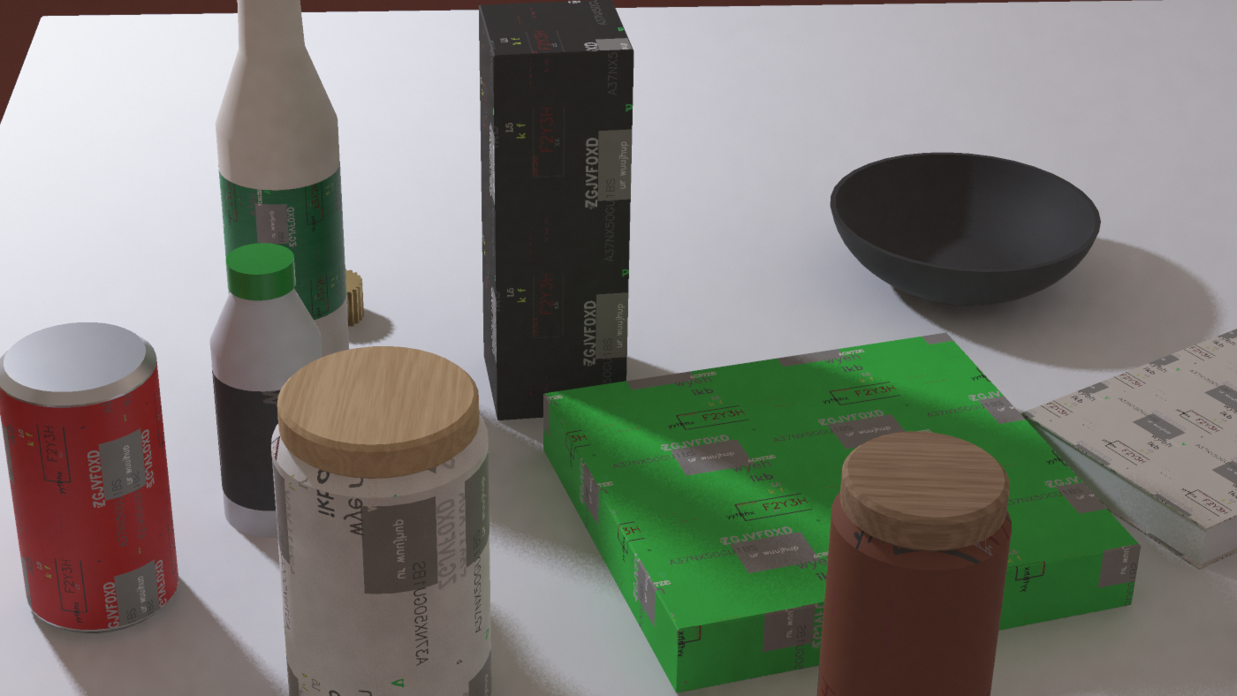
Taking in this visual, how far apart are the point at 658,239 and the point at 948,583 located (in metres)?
0.520

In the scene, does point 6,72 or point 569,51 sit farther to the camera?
point 6,72

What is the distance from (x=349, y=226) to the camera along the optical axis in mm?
1294

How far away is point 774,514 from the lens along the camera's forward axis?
38.66 inches

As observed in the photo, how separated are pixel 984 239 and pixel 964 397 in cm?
23.2

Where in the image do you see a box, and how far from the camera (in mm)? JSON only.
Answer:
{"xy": [762, 485], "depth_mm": 1002}

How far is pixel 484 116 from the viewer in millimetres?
1072

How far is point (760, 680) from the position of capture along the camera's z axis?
93.3 centimetres

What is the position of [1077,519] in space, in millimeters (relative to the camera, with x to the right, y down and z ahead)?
(205, 77, 983)

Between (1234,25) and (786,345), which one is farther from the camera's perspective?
(1234,25)

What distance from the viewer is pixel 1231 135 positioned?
1429 millimetres

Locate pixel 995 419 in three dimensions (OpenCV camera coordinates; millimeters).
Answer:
(181, 34, 1055)

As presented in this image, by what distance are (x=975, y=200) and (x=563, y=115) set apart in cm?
35.4

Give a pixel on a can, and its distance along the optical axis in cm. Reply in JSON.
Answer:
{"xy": [88, 476], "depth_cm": 90.9}

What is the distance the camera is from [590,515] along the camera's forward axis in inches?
40.01

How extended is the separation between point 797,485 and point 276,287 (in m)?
0.251

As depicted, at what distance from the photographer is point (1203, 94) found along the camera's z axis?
58.57 inches

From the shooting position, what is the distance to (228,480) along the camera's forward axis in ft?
3.321

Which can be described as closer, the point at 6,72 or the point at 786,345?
the point at 786,345
